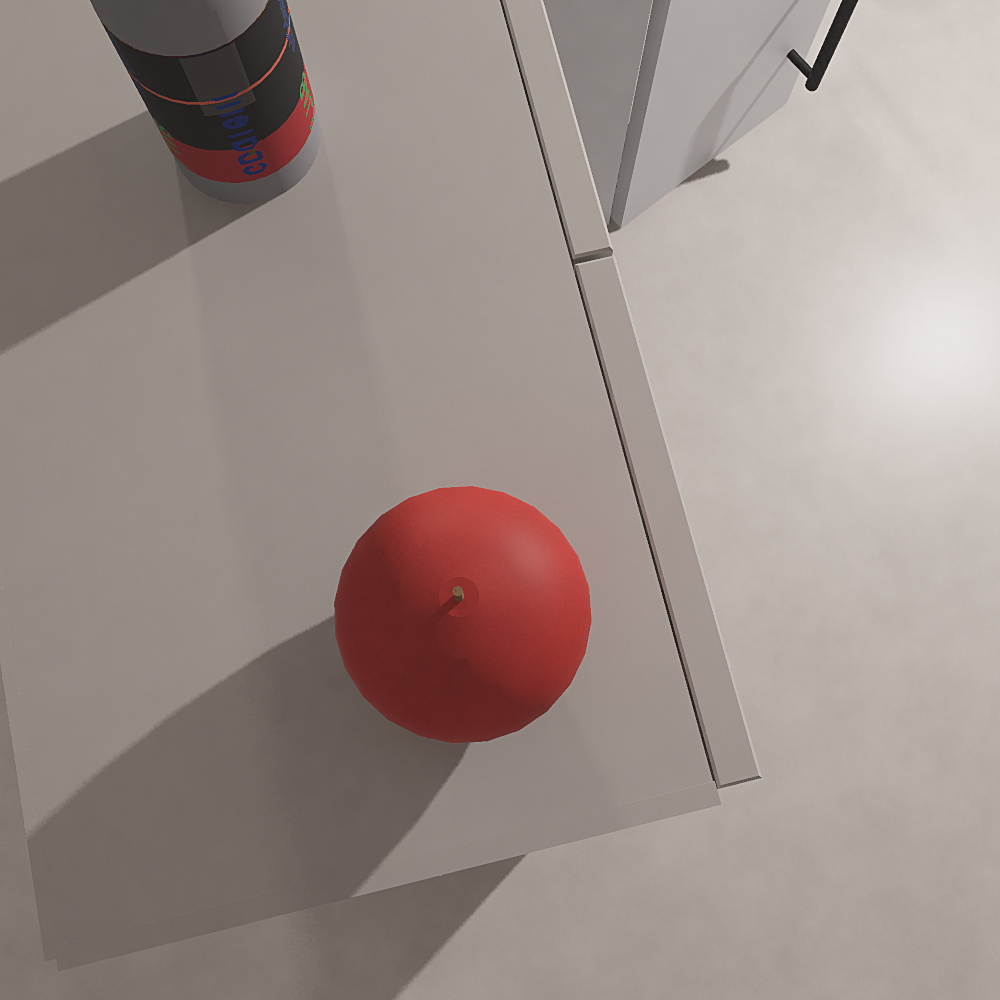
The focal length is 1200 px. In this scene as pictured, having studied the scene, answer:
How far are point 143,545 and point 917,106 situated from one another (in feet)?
3.081

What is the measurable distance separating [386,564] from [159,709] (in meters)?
0.103

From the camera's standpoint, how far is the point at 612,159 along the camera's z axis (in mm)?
951

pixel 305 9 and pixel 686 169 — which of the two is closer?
pixel 305 9

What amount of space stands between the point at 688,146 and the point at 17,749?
0.796 m

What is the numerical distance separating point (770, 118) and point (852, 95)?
79 millimetres

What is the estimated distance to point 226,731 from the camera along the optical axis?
1.205 feet

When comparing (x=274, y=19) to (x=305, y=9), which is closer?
(x=274, y=19)

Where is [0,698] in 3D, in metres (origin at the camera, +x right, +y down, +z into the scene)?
(-0.405, 0.161, 0.973)

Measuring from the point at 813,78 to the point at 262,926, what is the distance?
0.802 m

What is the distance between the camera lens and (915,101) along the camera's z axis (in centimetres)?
109.0

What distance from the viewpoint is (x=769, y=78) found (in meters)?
0.998

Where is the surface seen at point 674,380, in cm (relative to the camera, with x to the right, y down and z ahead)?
(15.0, -10.3, 103.2)

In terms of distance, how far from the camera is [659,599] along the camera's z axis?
1.233 ft

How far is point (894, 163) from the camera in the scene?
107.6cm

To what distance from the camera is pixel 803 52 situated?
100.2 centimetres

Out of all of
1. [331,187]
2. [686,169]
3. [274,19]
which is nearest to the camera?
[274,19]

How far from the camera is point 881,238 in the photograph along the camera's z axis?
1.060 m

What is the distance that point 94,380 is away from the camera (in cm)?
39.2

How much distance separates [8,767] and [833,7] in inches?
38.68

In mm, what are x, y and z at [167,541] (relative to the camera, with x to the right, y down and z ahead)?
(-105, 13, 380)

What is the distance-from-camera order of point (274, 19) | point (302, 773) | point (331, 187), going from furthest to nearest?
1. point (331, 187)
2. point (302, 773)
3. point (274, 19)

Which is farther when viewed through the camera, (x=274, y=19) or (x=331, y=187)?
(x=331, y=187)
